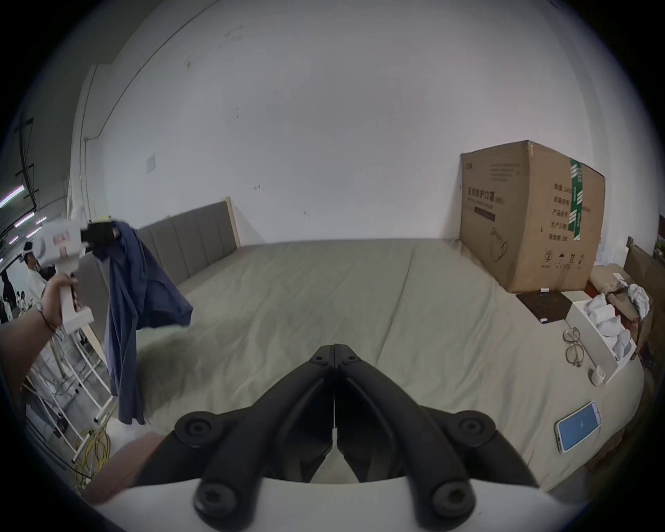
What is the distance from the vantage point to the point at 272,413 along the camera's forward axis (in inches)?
2.09

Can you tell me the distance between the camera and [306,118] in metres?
0.940

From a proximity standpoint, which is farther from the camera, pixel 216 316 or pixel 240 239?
pixel 240 239

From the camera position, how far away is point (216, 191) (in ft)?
4.179

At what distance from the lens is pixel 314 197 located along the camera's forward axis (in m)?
1.144

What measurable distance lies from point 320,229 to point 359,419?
3.908 feet

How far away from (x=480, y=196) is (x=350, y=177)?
2.287ft

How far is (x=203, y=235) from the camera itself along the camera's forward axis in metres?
1.043

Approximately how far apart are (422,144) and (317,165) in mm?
608

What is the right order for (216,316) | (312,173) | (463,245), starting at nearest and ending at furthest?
(216,316) → (463,245) → (312,173)

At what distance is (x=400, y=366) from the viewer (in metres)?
0.349

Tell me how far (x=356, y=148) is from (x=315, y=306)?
0.887 metres

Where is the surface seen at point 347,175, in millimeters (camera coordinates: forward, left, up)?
(1044, -88, 518)

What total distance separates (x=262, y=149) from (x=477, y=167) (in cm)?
123.2

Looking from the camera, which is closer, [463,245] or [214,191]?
[463,245]

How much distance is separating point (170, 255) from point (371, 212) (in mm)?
1153

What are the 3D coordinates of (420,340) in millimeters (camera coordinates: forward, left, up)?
(403, -203, -171)

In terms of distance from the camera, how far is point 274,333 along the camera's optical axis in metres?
0.483

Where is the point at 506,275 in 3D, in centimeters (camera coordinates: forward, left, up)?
(51.7, -61.4, -3.3)

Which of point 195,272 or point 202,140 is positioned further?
point 202,140

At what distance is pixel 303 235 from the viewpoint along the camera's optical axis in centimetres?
126.3

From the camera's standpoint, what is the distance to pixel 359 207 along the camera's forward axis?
110.7cm

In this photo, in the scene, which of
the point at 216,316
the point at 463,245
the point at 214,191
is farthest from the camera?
the point at 214,191
